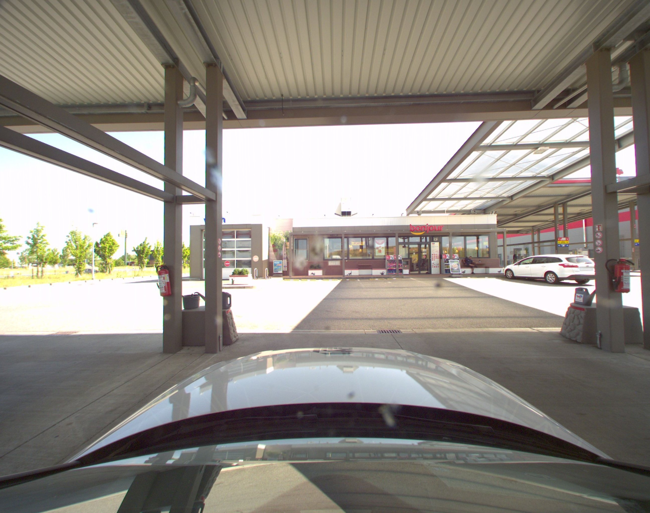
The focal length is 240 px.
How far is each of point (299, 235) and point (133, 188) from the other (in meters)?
15.3

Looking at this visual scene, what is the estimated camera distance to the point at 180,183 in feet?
10.1

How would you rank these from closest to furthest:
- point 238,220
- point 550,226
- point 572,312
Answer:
point 572,312 < point 238,220 < point 550,226

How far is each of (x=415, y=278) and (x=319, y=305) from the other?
32.3 ft

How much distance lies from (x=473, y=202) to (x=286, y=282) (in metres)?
14.9

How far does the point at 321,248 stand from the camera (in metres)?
18.5

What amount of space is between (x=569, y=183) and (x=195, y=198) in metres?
22.3

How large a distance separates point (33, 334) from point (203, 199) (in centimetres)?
524

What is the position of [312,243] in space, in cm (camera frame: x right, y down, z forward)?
(-133, -84, 1848)

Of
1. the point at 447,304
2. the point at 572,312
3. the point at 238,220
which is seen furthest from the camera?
the point at 238,220

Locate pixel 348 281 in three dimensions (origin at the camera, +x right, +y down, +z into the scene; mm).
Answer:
(1194, 1609, 14961)

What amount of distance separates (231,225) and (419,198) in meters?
12.8

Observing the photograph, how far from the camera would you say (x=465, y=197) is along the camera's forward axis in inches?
612

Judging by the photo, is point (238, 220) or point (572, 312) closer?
point (572, 312)

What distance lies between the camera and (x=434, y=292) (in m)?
9.96

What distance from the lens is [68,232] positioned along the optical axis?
23314 millimetres

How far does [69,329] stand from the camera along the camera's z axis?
554 centimetres

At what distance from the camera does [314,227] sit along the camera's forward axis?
18.5 metres

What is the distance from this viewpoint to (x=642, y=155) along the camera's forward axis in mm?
3854

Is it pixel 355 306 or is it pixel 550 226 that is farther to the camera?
pixel 550 226

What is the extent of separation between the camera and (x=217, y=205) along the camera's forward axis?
404 centimetres

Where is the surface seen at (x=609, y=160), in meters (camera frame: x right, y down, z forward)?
(4.41, -1.47, 3.83)

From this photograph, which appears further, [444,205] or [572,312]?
[444,205]
